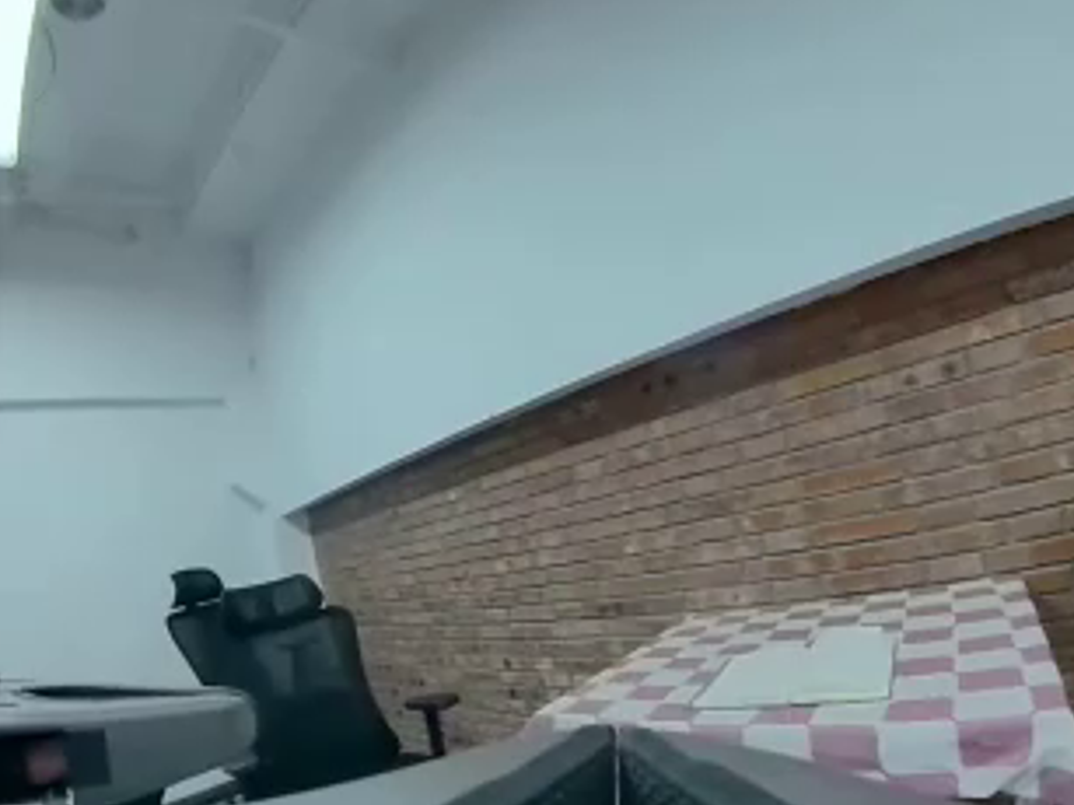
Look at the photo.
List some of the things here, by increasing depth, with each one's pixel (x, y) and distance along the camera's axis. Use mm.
1. white rectangular board: [855, 663], 751 mm
2. black office chair: [295, 656], 1561 mm

